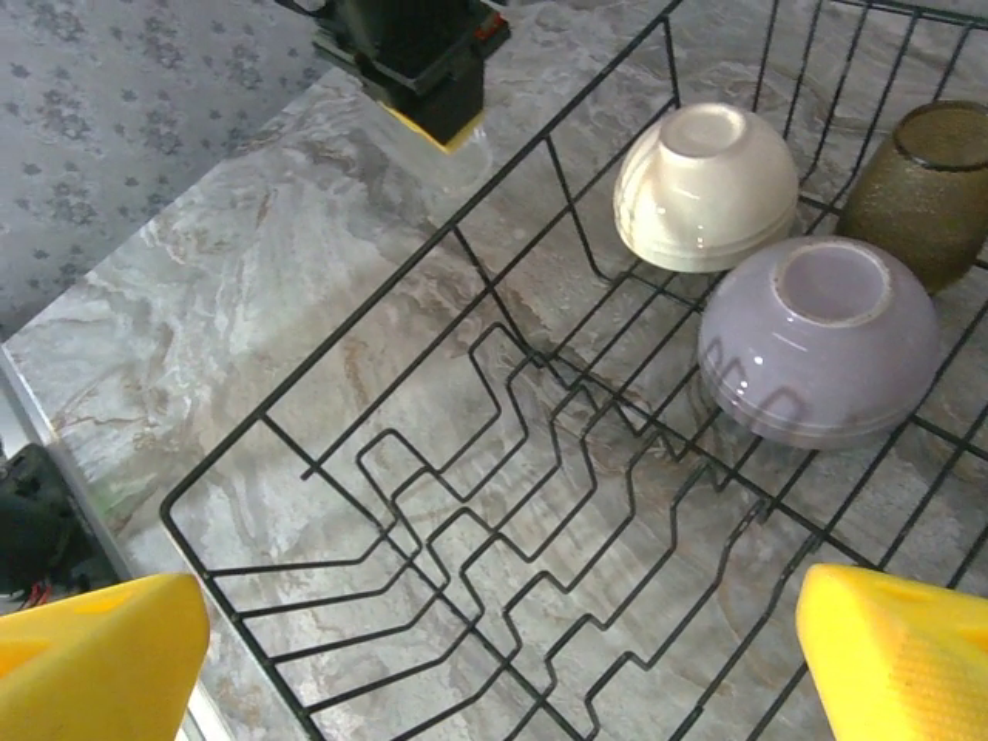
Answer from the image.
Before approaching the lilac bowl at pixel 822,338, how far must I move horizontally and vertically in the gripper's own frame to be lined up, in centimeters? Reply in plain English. To center the lilac bowl at pixel 822,338 on the tool axis, the gripper moves 14.5 centimeters to the right and 2.9 centimeters down.
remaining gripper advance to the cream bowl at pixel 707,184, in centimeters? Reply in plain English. The approach-axis offset between the TCP and the cream bowl at pixel 707,184 is 28.4 centimeters.
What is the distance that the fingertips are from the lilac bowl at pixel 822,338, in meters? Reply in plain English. Measured at the fingertips, my distance to the lilac bowl at pixel 822,338 is 0.232 meters.
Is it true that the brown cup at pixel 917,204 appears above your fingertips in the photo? Yes.
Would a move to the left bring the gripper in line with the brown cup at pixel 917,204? no
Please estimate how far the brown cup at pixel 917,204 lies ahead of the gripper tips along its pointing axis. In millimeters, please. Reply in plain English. Moving straight along its axis, the tool tip reaches the level of the brown cup at pixel 917,204 after 229 millimeters.
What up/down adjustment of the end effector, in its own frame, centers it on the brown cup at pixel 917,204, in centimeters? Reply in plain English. The up/down move of the end effector in its own frame that lines it up with the brown cup at pixel 917,204 is 2.1 centimeters up.
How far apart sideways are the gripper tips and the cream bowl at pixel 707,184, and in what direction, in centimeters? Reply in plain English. The off-center distance of the cream bowl at pixel 707,184 from the gripper centerline is 12.0 centimeters to the right.
